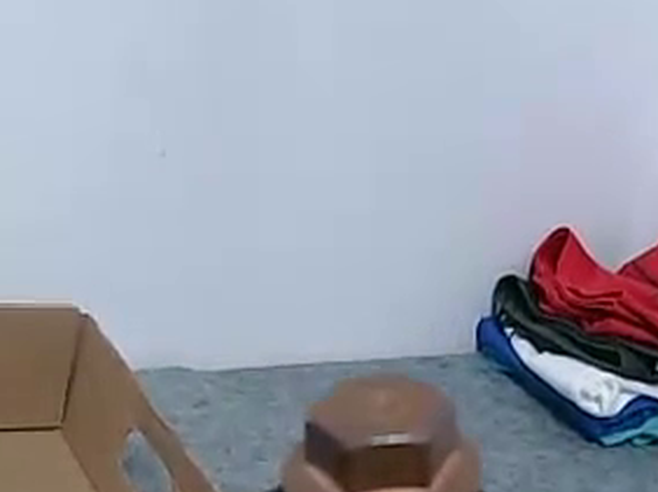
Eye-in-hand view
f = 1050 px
How far off is the surface at [416, 82] from the copper bolt at [381, 453]? No need to be exact. The distance from the copper bolt at [381, 453] to the surface at [416, 82] is 55 cm.
From where the camera stands, is the surface at [416, 82] or the copper bolt at [381, 453] closer? Between the surface at [416, 82] and the copper bolt at [381, 453], the one closer to the camera is the copper bolt at [381, 453].
What distance separates the surface at [215, 211] from the camera? No need to be exact. Along the camera's viewing axis, the surface at [215, 211] is 61 cm out.
